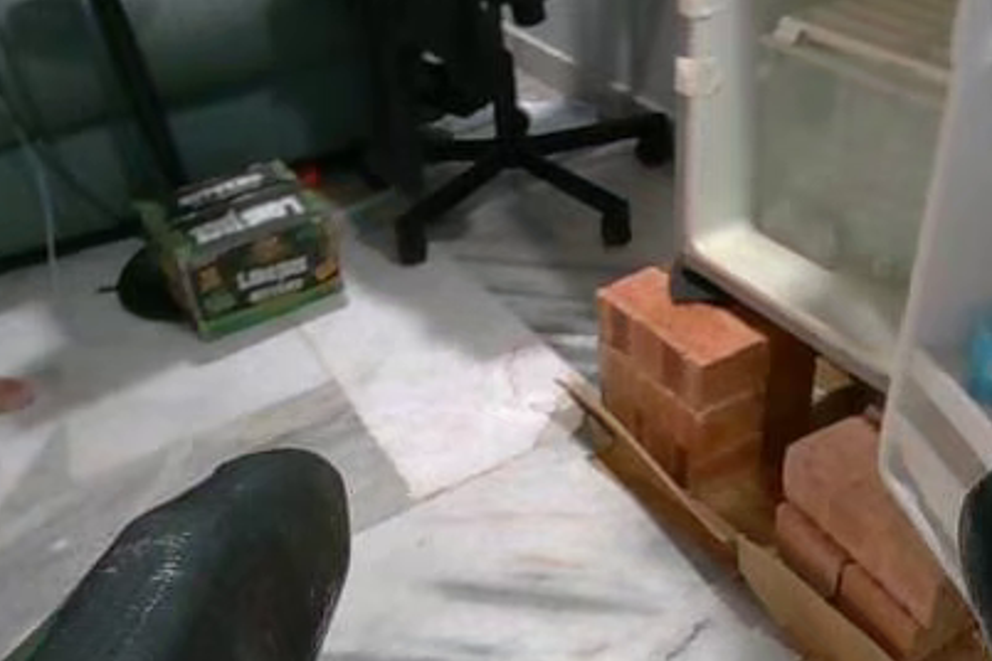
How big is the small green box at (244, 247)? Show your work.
True span ≈ 24.5 cm
Opposite edges: (167, 273), (335, 217)
Apparent span = √((335 − 167)² + (273 − 217)²) = 177 px
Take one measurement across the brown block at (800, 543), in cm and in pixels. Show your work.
True span ≈ 8.4 cm
Opposite edges: (775, 520), (838, 579)
Apparent span = √((838 − 775)² + (579 − 520)²) = 86 px
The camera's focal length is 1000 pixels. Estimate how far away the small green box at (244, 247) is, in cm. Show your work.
Depth = focal length × true span / apparent span = 1000 × 24.5 / 177 = 138.4 cm
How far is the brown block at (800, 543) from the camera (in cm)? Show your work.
Depth = focal length × true span / apparent span = 1000 × 8.4 / 86 = 97.7 cm
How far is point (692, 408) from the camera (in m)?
1.065
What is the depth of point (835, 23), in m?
0.944
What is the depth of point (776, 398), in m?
1.106
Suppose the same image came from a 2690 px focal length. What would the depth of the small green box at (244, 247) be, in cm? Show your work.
Depth = focal length × true span / apparent span = 2690 × 24.5 / 177 = 372.3 cm
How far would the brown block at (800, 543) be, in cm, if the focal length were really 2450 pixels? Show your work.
Depth = focal length × true span / apparent span = 2450 × 8.4 / 86 = 239.3 cm
